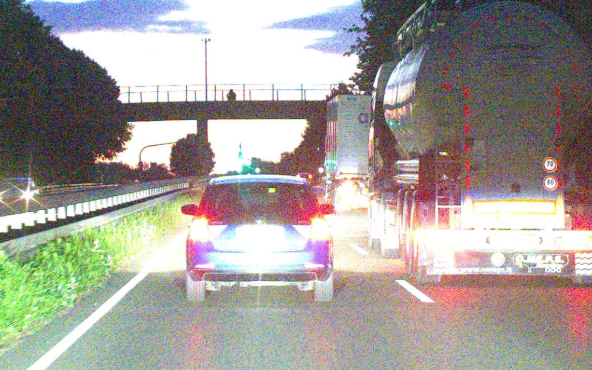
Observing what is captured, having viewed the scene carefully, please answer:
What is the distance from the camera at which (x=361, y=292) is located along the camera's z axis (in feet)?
70.5

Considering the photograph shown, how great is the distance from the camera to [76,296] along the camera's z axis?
19313 millimetres

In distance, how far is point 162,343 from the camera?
15.5m

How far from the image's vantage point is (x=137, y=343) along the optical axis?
607 inches

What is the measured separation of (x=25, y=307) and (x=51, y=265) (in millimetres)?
4259

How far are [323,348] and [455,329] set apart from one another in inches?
88.1

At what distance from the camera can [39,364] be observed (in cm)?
1373

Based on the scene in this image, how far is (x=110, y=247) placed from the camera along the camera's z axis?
2438 cm

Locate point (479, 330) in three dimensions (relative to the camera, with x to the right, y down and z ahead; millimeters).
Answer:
(1735, 1366, 16847)

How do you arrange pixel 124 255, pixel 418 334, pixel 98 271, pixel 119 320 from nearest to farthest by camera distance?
1. pixel 418 334
2. pixel 119 320
3. pixel 98 271
4. pixel 124 255

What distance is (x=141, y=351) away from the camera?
14913mm

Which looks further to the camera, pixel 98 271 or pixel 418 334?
pixel 98 271

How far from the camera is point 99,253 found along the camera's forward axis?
23027 millimetres

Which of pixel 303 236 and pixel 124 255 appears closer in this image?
pixel 303 236

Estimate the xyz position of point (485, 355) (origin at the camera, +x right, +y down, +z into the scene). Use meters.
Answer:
(1.56, 1.39, 14.62)

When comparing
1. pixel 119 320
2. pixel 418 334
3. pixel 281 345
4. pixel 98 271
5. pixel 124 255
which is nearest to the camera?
pixel 281 345

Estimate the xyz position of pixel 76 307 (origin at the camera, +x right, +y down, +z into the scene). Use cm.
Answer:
(-234, 130, 1893)

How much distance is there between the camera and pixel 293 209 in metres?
18.8

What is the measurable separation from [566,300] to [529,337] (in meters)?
4.40

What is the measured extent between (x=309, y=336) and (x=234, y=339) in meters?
0.74

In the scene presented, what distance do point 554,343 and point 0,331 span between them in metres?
4.93

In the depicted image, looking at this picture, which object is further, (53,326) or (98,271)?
(98,271)

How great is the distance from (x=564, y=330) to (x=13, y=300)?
5194 millimetres
